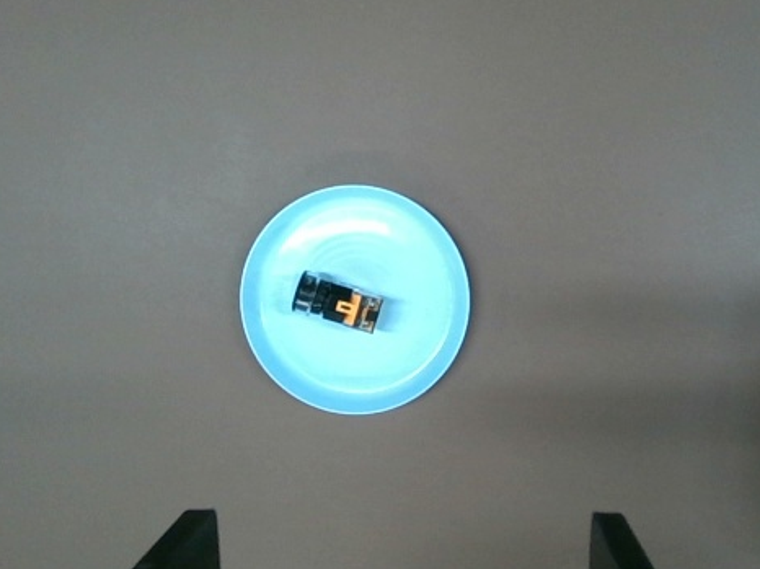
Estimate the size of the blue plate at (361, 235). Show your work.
Physical span ≈ 18.6 cm
Opposite edges: (240, 299), (468, 299)
Span in the image = 468 − 240 = 228 px
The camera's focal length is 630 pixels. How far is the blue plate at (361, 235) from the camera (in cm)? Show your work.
Distance = focal length × physical span ÷ span in the image = 630 × 18.6 ÷ 228 = 51.4 cm
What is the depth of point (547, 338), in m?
0.526
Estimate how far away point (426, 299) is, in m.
0.519
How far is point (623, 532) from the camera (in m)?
0.137
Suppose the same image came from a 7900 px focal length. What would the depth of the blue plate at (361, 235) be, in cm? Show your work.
Distance = focal length × physical span ÷ span in the image = 7900 × 18.6 ÷ 228 = 644.5 cm
